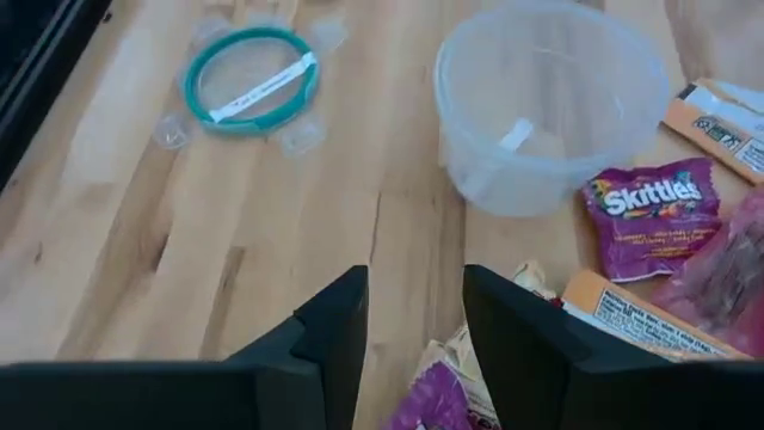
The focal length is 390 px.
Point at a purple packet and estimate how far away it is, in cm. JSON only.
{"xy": [651, 203], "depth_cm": 23.9}
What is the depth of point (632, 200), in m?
0.242
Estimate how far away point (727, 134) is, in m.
0.262
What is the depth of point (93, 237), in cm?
26.8
